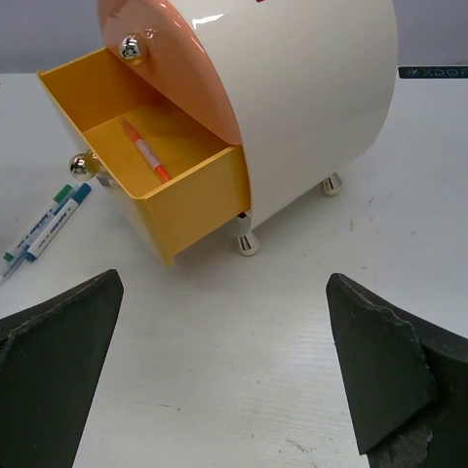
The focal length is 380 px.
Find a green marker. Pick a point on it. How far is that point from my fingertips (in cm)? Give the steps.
Where the fingertips would meet: at (223, 282), depth ≈ 14.9 cm
Green marker: at (31, 233), depth ≈ 46.4 cm
Ahead = object depth - fingertip depth = 46.4 - 14.9 = 31.5 cm
Right of the fingertips ≈ -24.8 cm
Down from the fingertips ≈ -2.4 cm
Straight-line distance = sqrt(ahead^2 + right^2 + down^2) = sqrt(31.5^2 + (-24.8)^2 + (-2.4)^2) = 40.2 cm
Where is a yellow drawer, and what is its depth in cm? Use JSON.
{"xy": [95, 88], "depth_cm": 39.1}
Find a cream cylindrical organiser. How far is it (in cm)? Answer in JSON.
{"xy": [253, 97], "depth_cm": 25.0}
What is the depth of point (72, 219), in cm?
48.0
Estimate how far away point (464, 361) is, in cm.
6.8
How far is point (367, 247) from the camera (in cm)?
40.6
